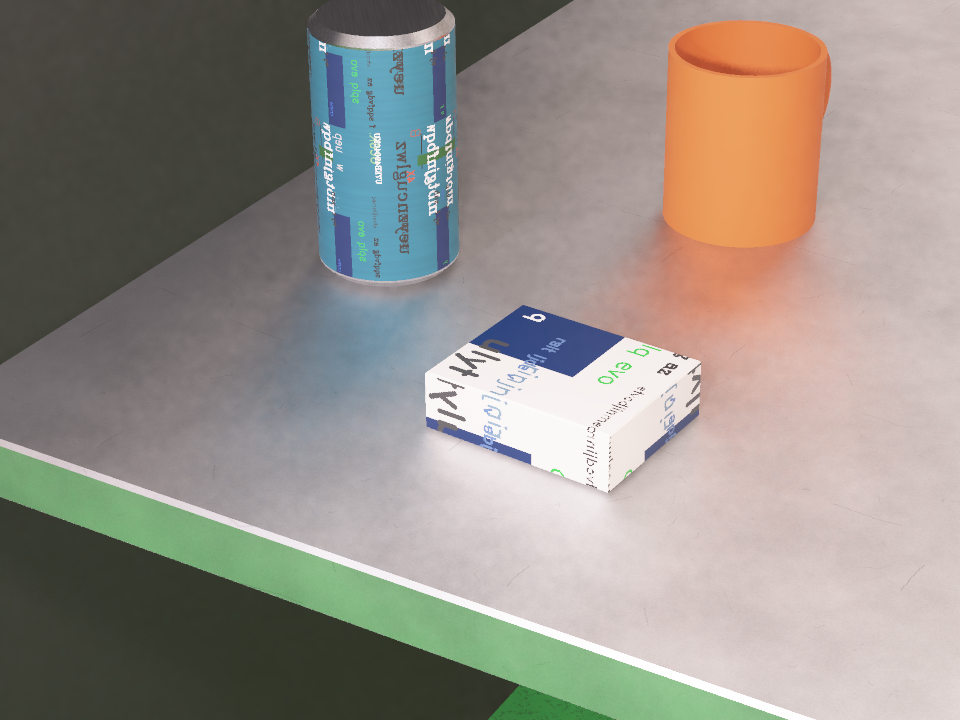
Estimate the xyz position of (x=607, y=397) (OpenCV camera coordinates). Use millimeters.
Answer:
(50, 15, 826)

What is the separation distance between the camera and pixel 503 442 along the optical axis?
836 mm

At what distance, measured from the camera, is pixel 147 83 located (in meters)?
1.174

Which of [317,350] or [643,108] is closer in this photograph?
[317,350]

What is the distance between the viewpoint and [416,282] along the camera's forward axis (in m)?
0.969

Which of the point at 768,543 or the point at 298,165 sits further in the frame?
the point at 298,165

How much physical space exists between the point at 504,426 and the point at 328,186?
0.580 ft

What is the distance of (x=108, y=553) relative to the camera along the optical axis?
4.111ft

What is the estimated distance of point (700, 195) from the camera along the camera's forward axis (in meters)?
0.993

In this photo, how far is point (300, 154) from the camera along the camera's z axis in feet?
4.354

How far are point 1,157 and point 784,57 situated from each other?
403mm

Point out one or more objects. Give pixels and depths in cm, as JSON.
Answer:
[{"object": "box", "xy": [563, 396], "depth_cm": 82.7}]

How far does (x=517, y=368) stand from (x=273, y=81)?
489mm

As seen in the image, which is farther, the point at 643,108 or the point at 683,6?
the point at 683,6

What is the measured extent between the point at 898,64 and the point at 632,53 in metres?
0.152

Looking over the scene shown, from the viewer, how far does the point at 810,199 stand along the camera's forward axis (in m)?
1.004

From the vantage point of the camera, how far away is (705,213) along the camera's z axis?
0.995 metres

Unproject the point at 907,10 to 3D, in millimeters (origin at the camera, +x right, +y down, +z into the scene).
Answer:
(260, -212, 1273)
